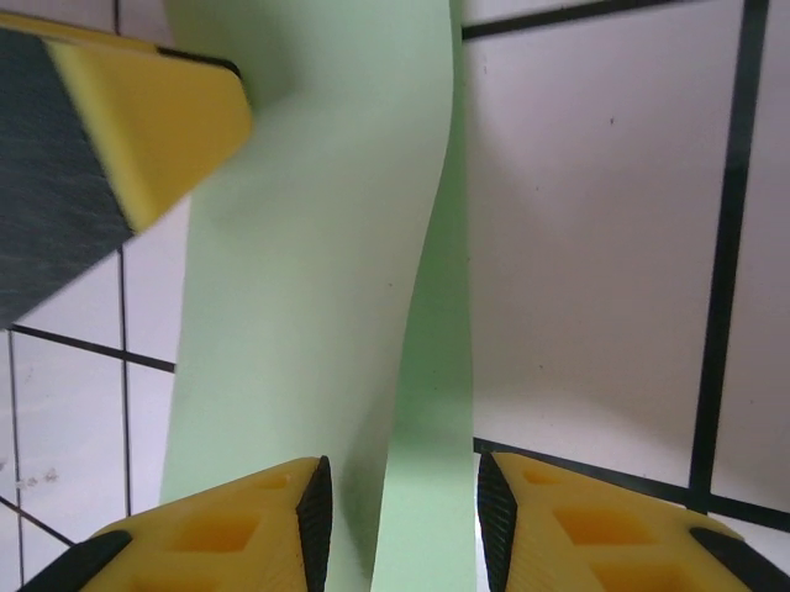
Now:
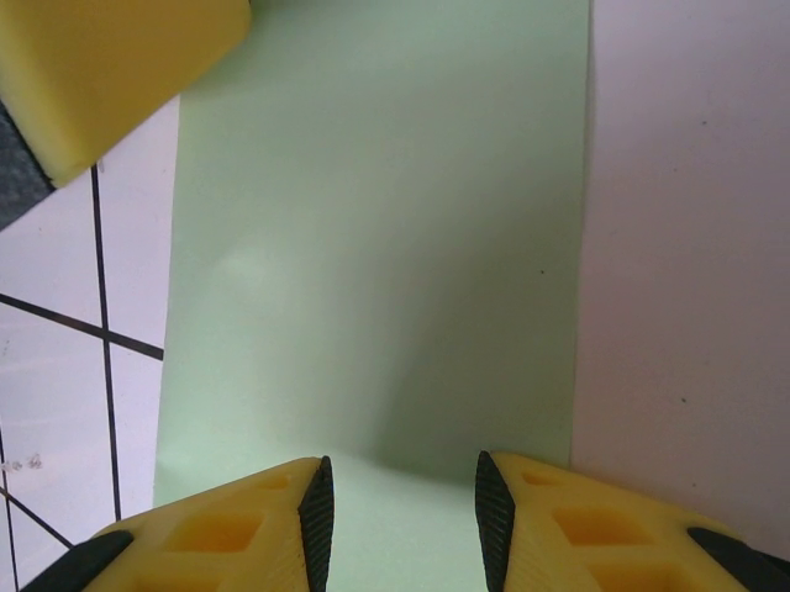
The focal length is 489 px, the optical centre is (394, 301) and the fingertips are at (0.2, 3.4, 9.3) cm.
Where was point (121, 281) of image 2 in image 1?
[141, 309]
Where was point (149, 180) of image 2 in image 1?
[168, 232]
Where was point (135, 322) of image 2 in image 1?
[151, 342]
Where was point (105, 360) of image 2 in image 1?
[123, 377]
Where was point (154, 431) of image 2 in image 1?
[164, 436]
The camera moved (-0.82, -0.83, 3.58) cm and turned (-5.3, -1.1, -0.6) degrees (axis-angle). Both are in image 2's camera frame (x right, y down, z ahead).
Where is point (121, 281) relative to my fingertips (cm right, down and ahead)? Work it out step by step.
In image 1: (141, 309)
Lens distortion: small
Without the rotation = (141, 309) rotated by (5.3, 1.1, 0.6) degrees = (152, 261)
Shift in x = 152 - 121 = 31 px
Pixels from centre = 152 - 394 = -242 px
Depth = (focal length * move right - pixels from centre * move ahead) / shift = (489 * (-0.82) - (-242) * 3.58) / 31 = (-400.98 - (-866.36)) / 31 = 465.38 / 31 = 15.0 cm
Right of the camera = (x - centre x) * depth / focal length = (121 - 394) * 15.0 / 489 = -8.4 cm
Down from the camera = (y - centre y) * depth / focal length = (281 - 301) * 15.0 / 489 = -0.6 cm
Offset = (right, down, depth) - fingertips = (-8.4, -0.6, 15.0) - (0.2, 3.4, 9.3) = (-8.6, -4.0, 5.7) cm
If I closed now, would that point be between the fingertips? no
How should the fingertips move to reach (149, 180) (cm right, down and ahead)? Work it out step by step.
In image 1: (168, 232)
Lens distortion: small
Without the rotation = (168, 232) rotated by (5.3, 1.1, 0.6) degrees = (176, 184)
Shift in x = 176 - 149 = 27 px
Pixels from centre = 176 - 394 = -218 px
Depth = (focal length * move right - pixels from centre * move ahead) / shift = (489 * (-0.82) - (-218) * 3.58) / 27 = (-400.98 - (-780.44)) / 27 = 379.46 / 27 = 14.1 cm
Right of the camera = (x - centre x) * depth / focal length = (149 - 394) * 14.1 / 489 = -7.1 cm
Down from the camera = (y - centre y) * depth / focal length = (180 - 301) * 14.1 / 489 = -3.5 cm
Offset = (right, down, depth) - fingertips = (-7.1, -3.5, 14.1) - (0.2, 3.4, 9.3) = (-7.3, -6.9, 4.8) cm
If I closed now, would that point be between the fingertips? no
